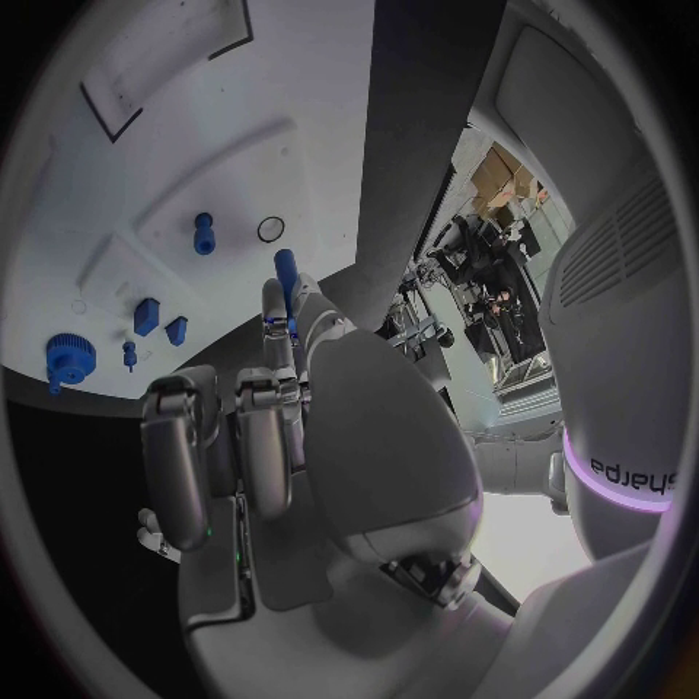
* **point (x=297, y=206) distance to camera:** 13.1 cm
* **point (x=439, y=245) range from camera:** 235.1 cm
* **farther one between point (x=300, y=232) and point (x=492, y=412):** Point (x=492, y=412)
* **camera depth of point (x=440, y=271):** 267.3 cm
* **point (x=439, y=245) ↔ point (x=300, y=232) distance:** 277.9 cm
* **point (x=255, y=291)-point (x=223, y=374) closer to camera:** Point (x=255, y=291)
